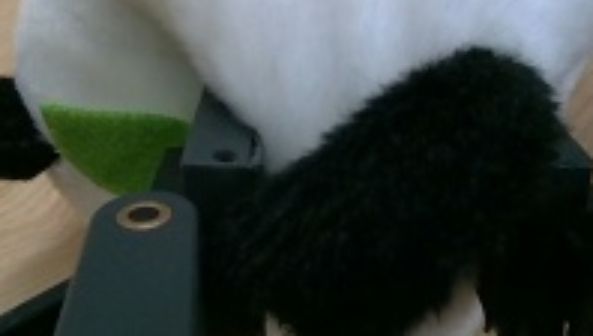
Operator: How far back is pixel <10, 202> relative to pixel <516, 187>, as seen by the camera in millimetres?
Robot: 122 millimeters
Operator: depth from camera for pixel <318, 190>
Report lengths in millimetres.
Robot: 77 millimeters
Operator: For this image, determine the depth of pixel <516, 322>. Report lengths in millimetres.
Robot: 85 millimeters
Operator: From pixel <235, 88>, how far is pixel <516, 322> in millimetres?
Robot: 47 millimeters
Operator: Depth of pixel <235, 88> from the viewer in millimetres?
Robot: 88 millimeters
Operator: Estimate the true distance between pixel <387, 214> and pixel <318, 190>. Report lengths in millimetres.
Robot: 9 millimeters
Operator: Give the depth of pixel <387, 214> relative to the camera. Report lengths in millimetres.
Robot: 73 millimeters
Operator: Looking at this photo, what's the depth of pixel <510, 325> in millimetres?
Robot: 86 millimeters
